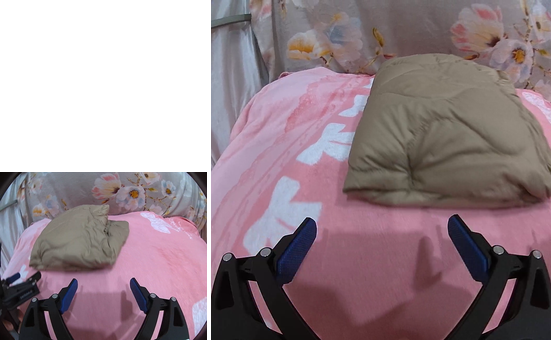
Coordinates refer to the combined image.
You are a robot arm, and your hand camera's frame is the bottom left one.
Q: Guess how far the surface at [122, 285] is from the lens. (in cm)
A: 14.1 centimetres
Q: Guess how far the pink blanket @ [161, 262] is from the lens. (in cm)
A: 16.3 centimetres
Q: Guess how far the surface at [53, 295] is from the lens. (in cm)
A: 6.7 centimetres
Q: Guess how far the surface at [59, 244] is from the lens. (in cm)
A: 14.7 centimetres
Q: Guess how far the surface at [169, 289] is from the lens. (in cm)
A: 11.1 centimetres
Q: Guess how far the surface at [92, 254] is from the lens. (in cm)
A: 14.2 centimetres
